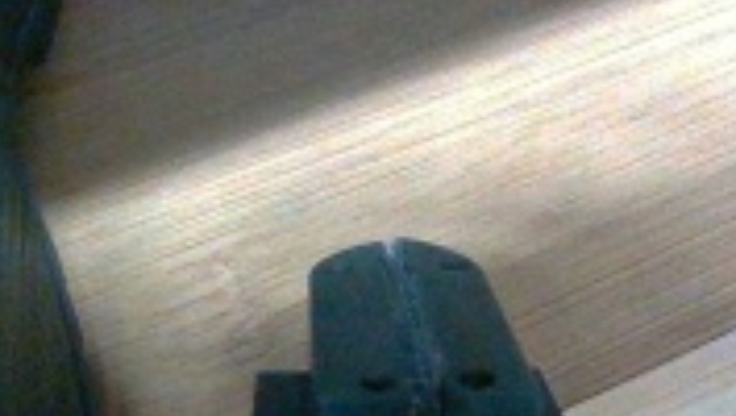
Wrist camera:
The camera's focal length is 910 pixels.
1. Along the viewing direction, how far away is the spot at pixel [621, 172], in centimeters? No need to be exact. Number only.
14
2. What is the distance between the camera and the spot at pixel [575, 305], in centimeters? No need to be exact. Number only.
12
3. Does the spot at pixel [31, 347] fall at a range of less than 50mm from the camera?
no
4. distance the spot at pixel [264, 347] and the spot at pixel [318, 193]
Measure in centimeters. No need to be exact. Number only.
3
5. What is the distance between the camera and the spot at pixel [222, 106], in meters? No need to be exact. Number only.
0.14
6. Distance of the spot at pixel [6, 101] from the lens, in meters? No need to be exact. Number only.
0.14
